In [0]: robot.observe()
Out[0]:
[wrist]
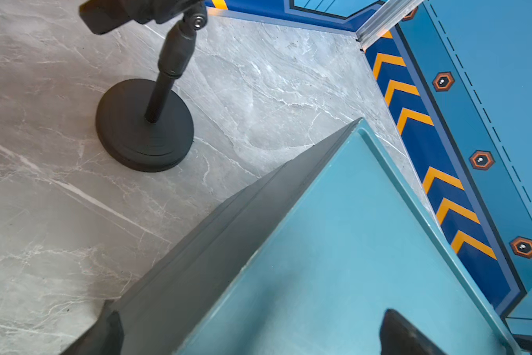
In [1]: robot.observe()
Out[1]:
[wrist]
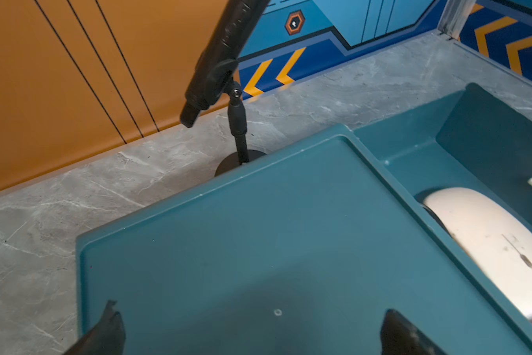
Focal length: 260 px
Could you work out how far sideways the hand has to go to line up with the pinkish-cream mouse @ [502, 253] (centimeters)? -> right: 17.1
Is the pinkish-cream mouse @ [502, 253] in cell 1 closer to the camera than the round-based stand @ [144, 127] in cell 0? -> Yep.
